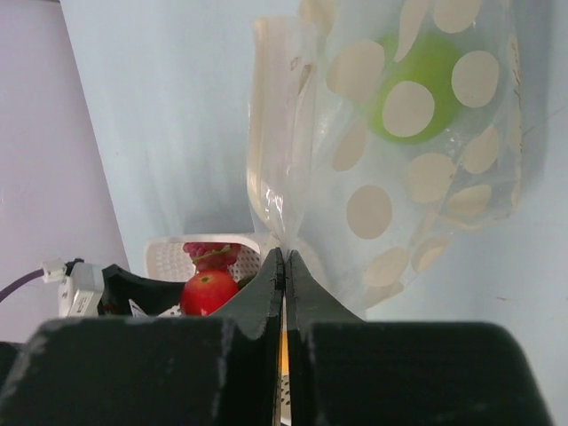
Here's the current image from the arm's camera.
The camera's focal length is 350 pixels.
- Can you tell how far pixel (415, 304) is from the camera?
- 14.1 inches
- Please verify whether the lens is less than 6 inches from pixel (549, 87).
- No
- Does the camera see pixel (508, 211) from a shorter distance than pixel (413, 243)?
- Yes
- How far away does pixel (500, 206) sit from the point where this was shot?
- 10.4 inches
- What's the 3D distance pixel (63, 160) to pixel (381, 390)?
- 38.7 inches
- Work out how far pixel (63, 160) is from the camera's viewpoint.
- 32.9 inches
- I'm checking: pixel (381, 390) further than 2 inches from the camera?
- No
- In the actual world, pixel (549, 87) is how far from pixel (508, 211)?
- 3.6 inches
